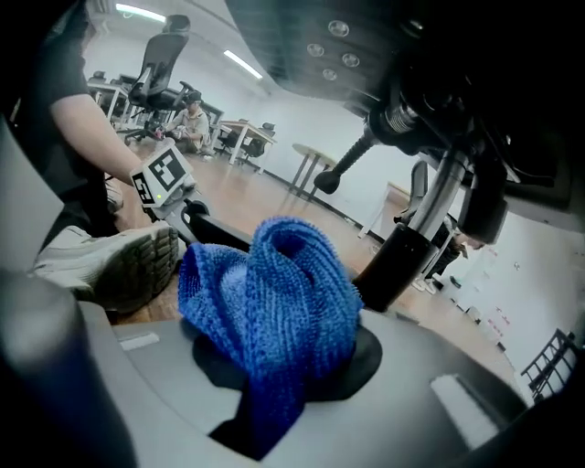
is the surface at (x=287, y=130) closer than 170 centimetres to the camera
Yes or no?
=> No.
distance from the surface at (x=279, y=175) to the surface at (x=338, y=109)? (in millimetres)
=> 1993 millimetres.
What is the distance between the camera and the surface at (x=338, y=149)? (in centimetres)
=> 243.7 centimetres.
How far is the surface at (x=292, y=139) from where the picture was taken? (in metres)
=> 2.807 metres.
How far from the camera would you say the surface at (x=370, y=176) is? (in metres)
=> 2.253 metres.
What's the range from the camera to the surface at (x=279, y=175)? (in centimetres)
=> 298.5 centimetres.
